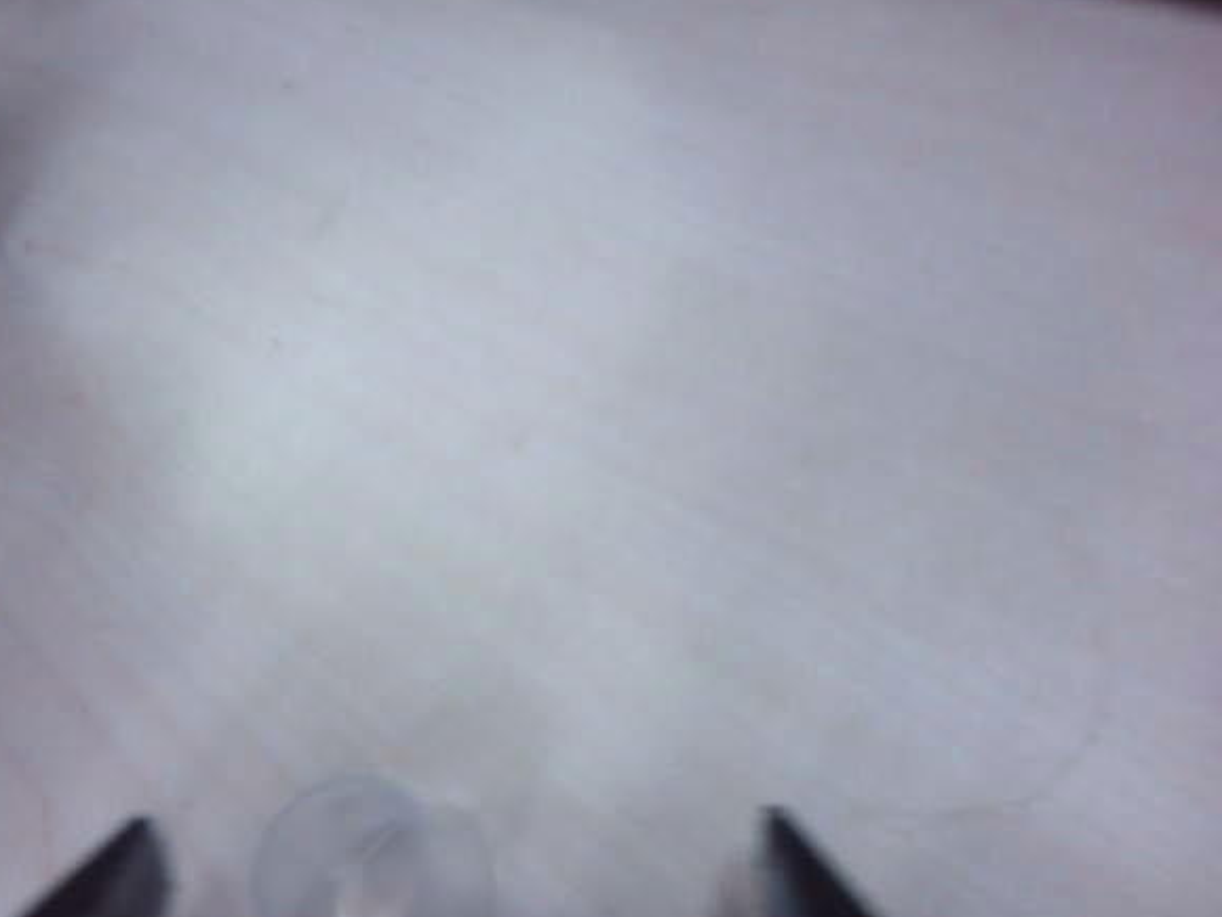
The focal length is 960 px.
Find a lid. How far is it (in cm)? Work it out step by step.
Position in the image: (373, 890)
Opposite edges: (253, 870), (491, 870)
Size in pixels = 491 - 253 = 238 px
Actual size ≈ 3.2 cm
Depth = focal length * actual size / size in pixels = 960 * 3.2 / 238 = 12.9 cm
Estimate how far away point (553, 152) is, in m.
0.184
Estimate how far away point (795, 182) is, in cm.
16.9
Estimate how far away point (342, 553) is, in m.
0.149
